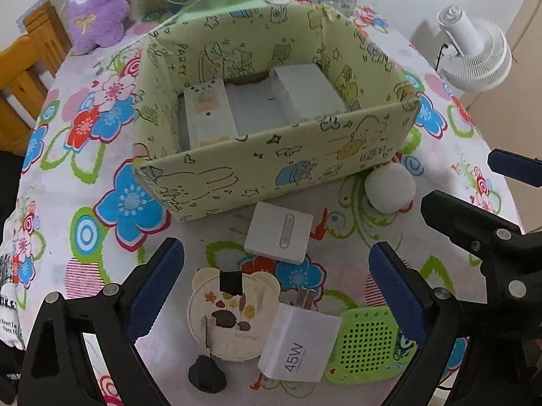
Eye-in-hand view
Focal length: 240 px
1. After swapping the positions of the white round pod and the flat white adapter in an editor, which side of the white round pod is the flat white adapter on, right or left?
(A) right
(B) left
A
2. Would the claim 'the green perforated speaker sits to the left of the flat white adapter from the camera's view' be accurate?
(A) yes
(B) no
B
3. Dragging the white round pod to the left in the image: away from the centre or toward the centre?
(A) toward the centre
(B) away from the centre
A
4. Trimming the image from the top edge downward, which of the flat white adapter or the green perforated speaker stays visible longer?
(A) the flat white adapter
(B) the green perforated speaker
B
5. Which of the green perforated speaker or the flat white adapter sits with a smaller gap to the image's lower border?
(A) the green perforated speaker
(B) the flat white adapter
A
